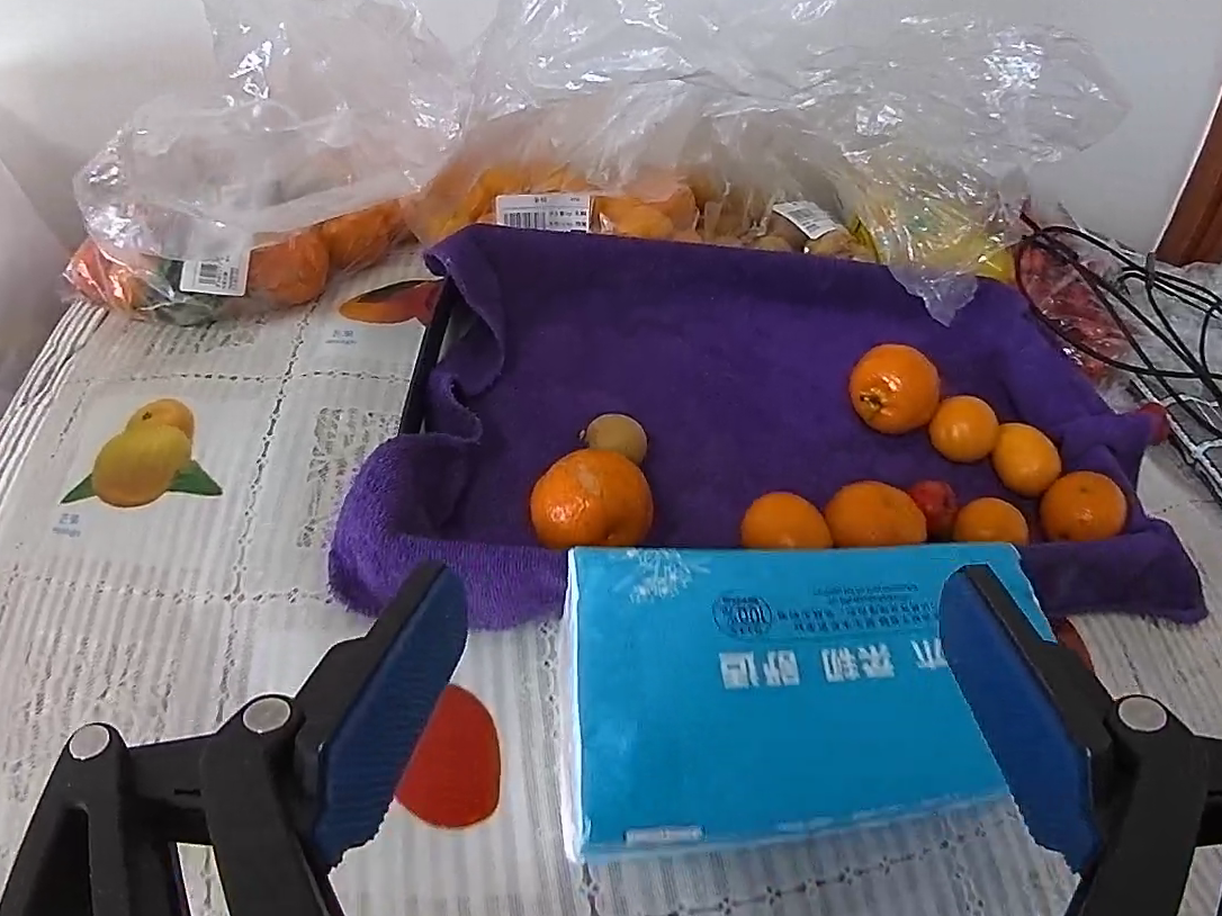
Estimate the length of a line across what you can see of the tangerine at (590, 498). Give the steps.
True size ≈ 4.2 cm
Edges: (531, 500), (652, 496)
Size in pixels = √((652 - 531)² + (500 - 496)²) = 121 px
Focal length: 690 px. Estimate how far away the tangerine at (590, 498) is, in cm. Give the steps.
Distance from the camera = focal length × true size / size in pixels = 690 × 4.2 / 121 = 24.0 cm
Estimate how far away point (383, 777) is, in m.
0.073
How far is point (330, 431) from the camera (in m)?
0.272
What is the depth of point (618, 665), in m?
0.165
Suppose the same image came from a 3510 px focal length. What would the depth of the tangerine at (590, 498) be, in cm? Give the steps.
Distance from the camera = focal length × true size / size in pixels = 3510 × 4.2 / 121 = 121.8 cm
